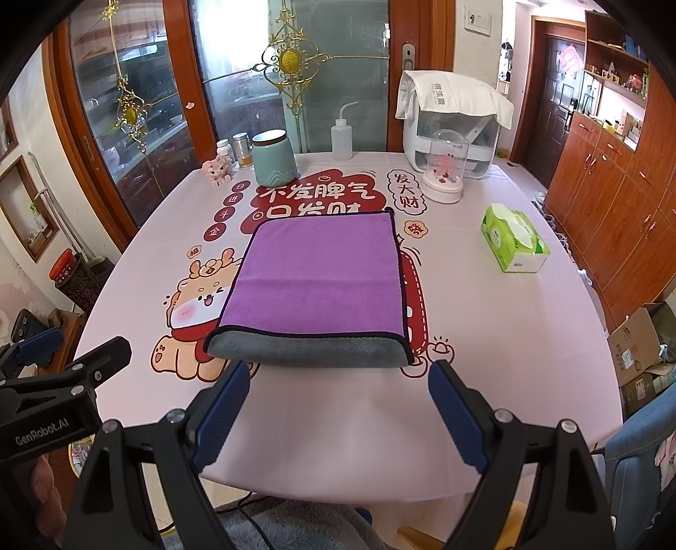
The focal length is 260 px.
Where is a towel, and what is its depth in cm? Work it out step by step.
Pixel: (317, 295)
Endpoints: (225, 302), (403, 287)
Size in the image = √((403 − 225)² + (302 − 287)²) = 179 px
True size ≈ 29.5 cm
Depth = focal length × true size ÷ size in the image = 260 × 29.5 ÷ 179 = 42.8 cm
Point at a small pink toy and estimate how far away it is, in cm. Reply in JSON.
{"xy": [219, 169], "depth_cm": 64.8}
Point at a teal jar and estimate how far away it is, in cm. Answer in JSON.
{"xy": [275, 169], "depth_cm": 58.4}
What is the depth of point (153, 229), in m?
0.58
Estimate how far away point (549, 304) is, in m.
0.37
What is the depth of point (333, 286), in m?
0.42
